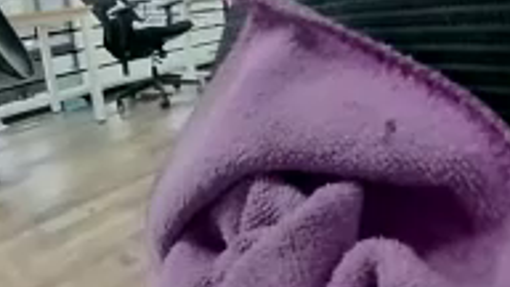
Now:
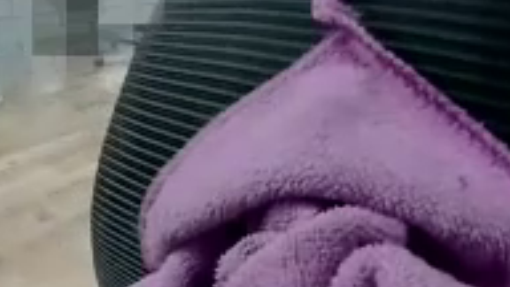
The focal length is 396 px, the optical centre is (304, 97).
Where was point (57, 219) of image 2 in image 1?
[140, 262]
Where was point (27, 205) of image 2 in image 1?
[109, 251]
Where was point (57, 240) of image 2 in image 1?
[141, 283]
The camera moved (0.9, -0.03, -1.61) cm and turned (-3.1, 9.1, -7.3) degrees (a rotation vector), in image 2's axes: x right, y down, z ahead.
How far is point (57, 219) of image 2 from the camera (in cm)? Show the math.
Match in image 1: (140, 262)
Lens distortion: too large to triangulate
Depth by eye ≈ 103.0 cm
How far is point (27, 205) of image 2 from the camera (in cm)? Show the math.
Match in image 1: (109, 251)
Lens distortion: too large to triangulate
Depth by eye ≈ 106.4 cm
